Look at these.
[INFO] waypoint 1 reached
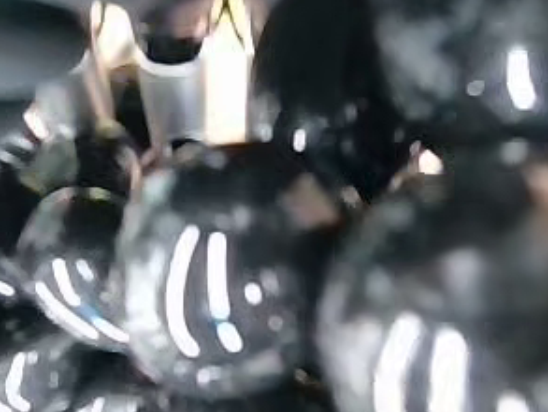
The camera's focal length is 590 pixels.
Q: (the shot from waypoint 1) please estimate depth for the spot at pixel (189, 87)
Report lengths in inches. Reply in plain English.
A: Looks like 3.9 inches.
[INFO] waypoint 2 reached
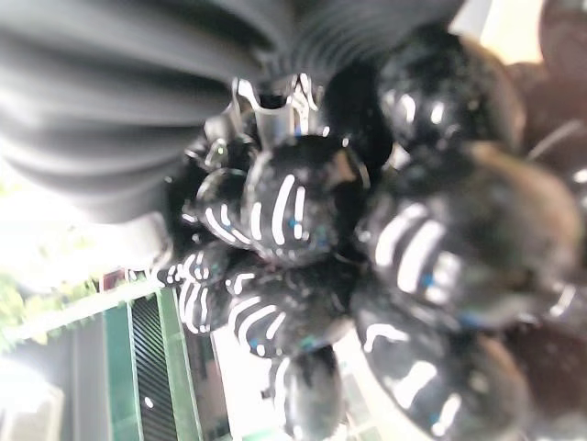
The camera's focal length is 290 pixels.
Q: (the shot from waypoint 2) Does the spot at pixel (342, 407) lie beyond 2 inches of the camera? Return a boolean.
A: True
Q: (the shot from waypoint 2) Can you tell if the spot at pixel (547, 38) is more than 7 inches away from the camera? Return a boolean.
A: False
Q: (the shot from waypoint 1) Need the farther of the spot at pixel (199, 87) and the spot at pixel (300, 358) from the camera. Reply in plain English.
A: The spot at pixel (199, 87).
